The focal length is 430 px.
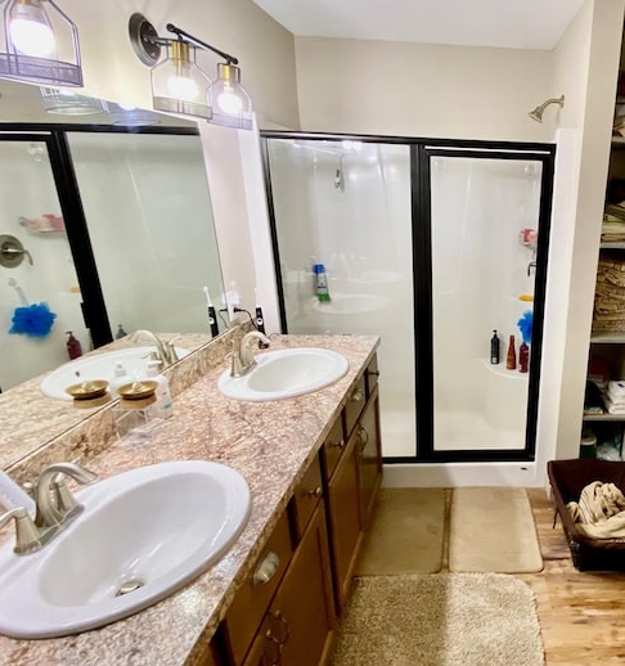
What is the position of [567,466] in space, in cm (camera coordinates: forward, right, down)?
(201, 124, 65)

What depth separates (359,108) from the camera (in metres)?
2.33

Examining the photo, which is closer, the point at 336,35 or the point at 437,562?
the point at 437,562

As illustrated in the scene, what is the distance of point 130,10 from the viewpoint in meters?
1.30

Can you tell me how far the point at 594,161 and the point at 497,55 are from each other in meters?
0.91

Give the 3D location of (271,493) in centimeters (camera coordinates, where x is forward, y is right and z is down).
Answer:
(93, -9, 36)

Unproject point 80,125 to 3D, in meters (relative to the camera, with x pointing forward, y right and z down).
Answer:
(1.19, -0.62, -0.56)

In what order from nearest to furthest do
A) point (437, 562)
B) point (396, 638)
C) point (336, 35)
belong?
point (396, 638) → point (437, 562) → point (336, 35)

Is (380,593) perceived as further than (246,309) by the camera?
No

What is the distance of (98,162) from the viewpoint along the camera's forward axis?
126cm

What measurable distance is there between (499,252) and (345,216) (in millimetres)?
994

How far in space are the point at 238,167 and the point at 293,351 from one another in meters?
0.86

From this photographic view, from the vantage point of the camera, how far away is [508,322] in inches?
107

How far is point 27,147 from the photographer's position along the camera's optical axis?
1.04m

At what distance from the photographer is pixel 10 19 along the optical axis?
0.89 m

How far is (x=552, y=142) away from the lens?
6.55ft

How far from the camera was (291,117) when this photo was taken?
227 centimetres

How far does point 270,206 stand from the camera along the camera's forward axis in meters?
2.04

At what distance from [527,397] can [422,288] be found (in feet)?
2.86

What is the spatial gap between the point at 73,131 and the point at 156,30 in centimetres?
50

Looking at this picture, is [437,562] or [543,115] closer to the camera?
[437,562]

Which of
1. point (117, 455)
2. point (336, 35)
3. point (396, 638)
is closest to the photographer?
point (117, 455)

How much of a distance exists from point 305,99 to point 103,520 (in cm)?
222
